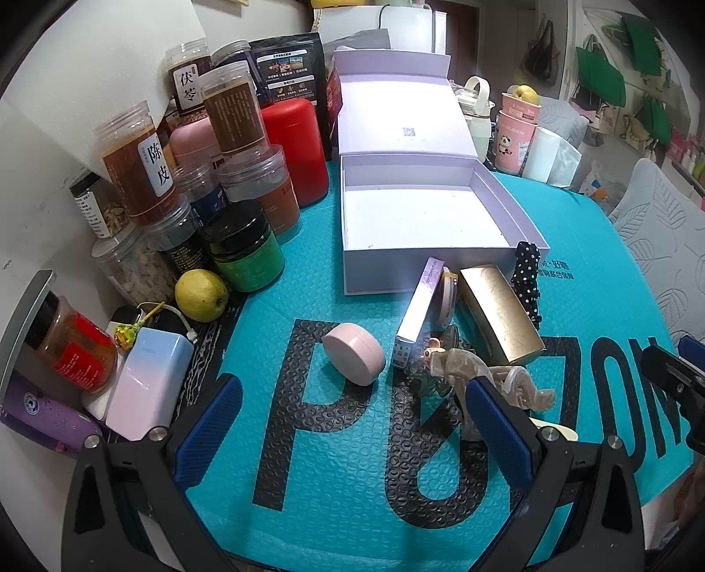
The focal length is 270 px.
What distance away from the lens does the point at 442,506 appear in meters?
0.146

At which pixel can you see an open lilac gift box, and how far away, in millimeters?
[423,219], 348 millimeters

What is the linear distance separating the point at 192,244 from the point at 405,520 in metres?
0.320

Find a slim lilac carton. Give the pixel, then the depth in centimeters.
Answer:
(419,307), 20.2 centimeters

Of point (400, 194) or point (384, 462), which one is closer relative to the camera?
point (384, 462)

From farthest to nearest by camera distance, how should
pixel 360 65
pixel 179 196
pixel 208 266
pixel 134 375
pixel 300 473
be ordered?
pixel 360 65 → pixel 208 266 → pixel 179 196 → pixel 134 375 → pixel 300 473

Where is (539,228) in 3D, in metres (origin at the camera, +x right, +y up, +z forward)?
(0.297, 0.110, 0.341)

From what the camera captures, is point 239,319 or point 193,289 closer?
point 193,289

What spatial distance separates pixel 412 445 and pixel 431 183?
38.4 centimetres

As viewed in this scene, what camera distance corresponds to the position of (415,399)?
0.674ft

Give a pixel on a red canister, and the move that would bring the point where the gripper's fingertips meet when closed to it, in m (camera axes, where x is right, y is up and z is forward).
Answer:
[293,144], offset (-0.074, 0.234, 0.175)

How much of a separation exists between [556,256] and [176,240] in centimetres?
48.0

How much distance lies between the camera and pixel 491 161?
20.18 inches

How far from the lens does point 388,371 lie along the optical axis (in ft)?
0.731

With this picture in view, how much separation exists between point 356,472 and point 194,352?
19.6 cm

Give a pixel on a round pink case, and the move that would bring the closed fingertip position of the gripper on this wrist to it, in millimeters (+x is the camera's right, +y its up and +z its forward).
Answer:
(354, 359), offset (2, -8, 58)

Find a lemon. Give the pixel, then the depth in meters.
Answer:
(202,294), 0.235 meters

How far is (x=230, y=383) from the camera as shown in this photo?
9.8cm

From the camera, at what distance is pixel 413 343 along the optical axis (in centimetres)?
18.6

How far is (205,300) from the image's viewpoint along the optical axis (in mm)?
237

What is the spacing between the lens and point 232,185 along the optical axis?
0.263 meters

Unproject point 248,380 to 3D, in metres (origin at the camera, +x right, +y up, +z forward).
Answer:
(-0.091, -0.073, 0.221)

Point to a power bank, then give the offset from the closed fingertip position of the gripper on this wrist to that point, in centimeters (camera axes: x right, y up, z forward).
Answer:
(148, 387), offset (-18.5, -4.7, 5.6)
